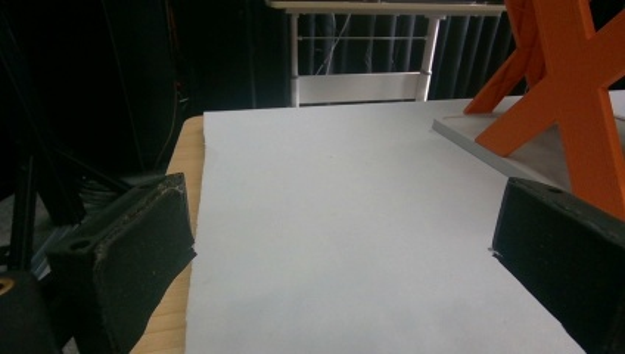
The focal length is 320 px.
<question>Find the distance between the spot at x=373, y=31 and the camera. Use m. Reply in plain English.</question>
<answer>Measured from the camera, the spot at x=373, y=31 is 1.66 m away.</answer>
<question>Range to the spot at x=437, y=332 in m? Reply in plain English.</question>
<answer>The camera sees the spot at x=437, y=332 at a depth of 0.15 m.</answer>
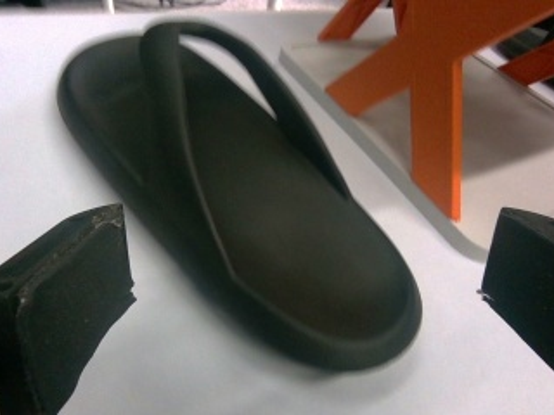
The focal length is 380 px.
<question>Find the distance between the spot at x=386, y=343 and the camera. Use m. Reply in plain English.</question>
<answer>Measured from the camera, the spot at x=386, y=343 is 0.16 m away.</answer>
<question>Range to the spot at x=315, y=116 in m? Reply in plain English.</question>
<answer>The camera sees the spot at x=315, y=116 at a depth of 0.30 m.</answer>
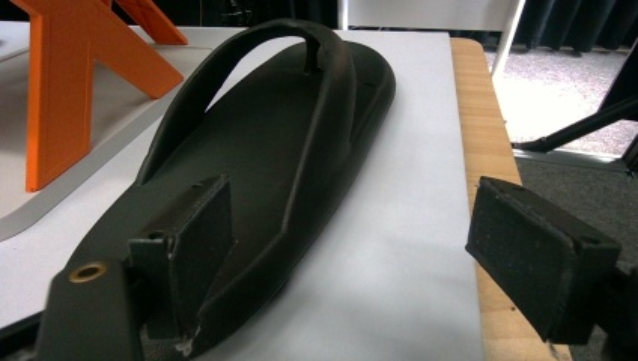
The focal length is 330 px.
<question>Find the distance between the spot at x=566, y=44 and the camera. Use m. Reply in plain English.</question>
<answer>Measured from the camera, the spot at x=566, y=44 is 1.74 m away.</answer>
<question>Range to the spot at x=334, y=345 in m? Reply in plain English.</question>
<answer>The camera sees the spot at x=334, y=345 at a depth of 0.12 m.</answer>
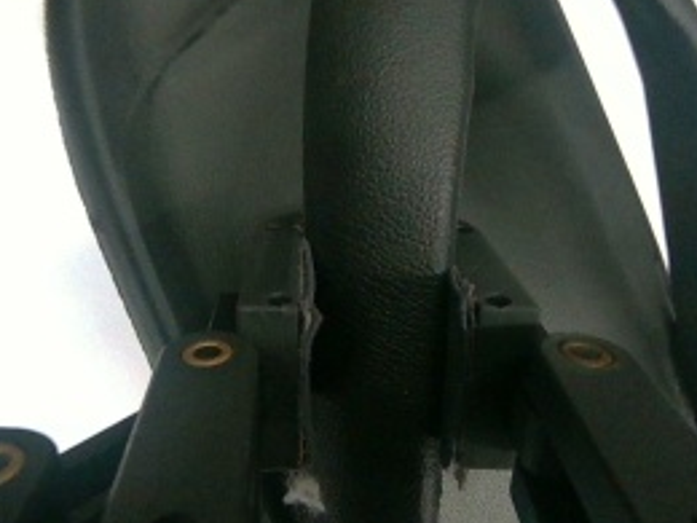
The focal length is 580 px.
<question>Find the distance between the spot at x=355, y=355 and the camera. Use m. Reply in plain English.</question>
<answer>Measured from the camera, the spot at x=355, y=355 is 0.09 m away.</answer>
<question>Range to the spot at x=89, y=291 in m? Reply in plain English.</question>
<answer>The camera sees the spot at x=89, y=291 at a depth of 0.29 m.</answer>
